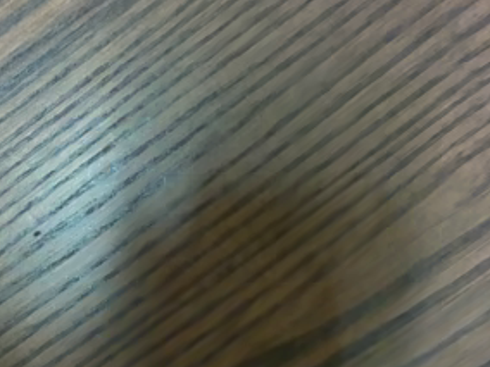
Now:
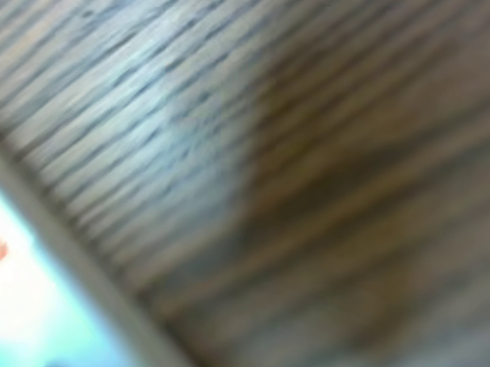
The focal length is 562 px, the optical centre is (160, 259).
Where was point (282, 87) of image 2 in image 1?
[201, 293]
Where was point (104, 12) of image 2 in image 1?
[51, 233]
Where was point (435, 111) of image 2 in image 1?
[326, 312]
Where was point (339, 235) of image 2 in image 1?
out of view
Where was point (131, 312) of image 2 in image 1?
out of view
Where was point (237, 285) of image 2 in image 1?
out of view
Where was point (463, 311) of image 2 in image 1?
out of view
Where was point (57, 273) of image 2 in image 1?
out of view
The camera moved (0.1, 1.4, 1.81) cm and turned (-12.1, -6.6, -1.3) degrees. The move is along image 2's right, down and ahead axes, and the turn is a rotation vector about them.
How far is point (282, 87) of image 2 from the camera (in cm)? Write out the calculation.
Same point in image 1: (201, 293)
Lens distortion: small
With the camera's turn undone = (201, 293) rotated by (12.1, 6.6, 1.3) degrees = (268, 175)
Disparity in y = 175 − 87 = 88 px
Pixels from centre = 175 − 259 = -84 px
Depth = (focal length × move down − pixels from centre × move ahead) ÷ disparity = (562 × 1.4 − (-84) × 1.81) ÷ 88 = (786.8 − (-152.04)) ÷ 88 = 938.84 ÷ 88 = 10.7 cm
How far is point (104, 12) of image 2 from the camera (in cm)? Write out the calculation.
Same point in image 1: (51, 233)
Lens distortion: small
With the camera's turn undone = (51, 233) rotated by (12.1, 6.6, 1.3) degrees = (117, 111)
Disparity in y = 111 − 12 = 99 px
Pixels from centre = 111 − 259 = -148 px
Depth = (focal length × move down − pixels from centre × move ahead) ÷ disparity = (562 × 1.4 − (-148) × 1.81) ÷ 99 = (786.8 − (-267.88)) ÷ 99 = 1054.68 ÷ 99 = 10.7 cm
